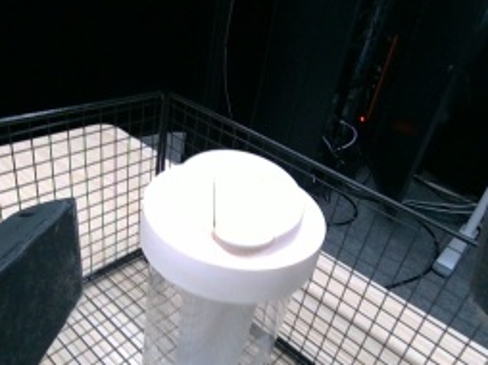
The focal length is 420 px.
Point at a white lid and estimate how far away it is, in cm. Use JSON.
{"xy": [233, 223], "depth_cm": 16.4}
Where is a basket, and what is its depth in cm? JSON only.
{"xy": [390, 346], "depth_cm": 36.3}
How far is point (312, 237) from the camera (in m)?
0.182
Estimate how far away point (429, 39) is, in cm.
141.1
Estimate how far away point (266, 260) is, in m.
0.165
